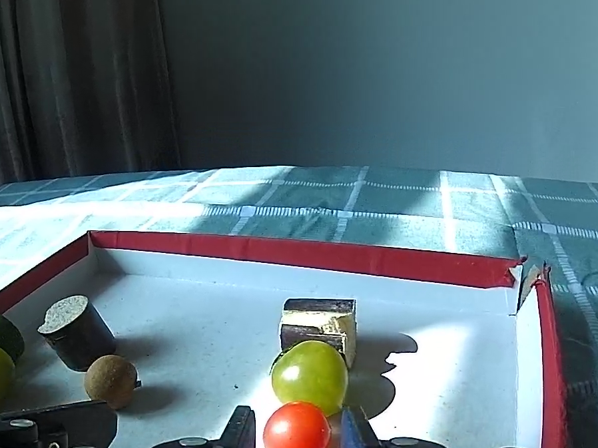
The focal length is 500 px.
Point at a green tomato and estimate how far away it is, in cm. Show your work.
Location: (309, 373)
Endpoints: (274, 365), (347, 385)
Apparent span = sqrt((347 - 274)**2 + (385 - 365)**2) = 76 px
True span ~ 3.3 cm
Depth = focal length * true span / apparent span = 500 * 3.3 / 76 = 21.7 cm
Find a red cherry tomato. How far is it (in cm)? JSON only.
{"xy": [298, 431], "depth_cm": 19.1}
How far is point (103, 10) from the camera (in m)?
1.006
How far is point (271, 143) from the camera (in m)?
1.191
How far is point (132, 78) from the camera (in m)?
1.166
